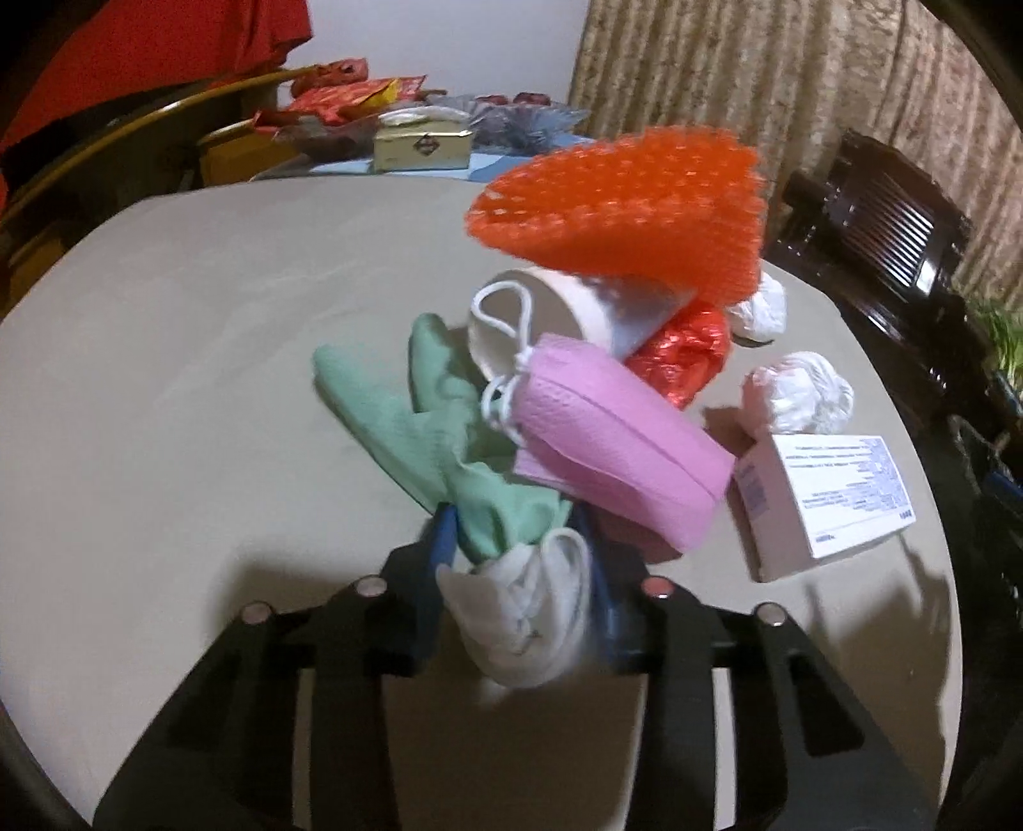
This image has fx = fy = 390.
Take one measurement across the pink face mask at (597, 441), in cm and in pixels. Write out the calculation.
Physical span ≈ 4.0 cm
Endpoints: (564, 493), (639, 379)
Span in pixels = √((639 − 564)² + (493 − 379)²) = 136 px
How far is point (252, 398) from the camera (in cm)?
15.7
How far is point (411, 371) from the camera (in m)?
0.167
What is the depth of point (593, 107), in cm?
176.2
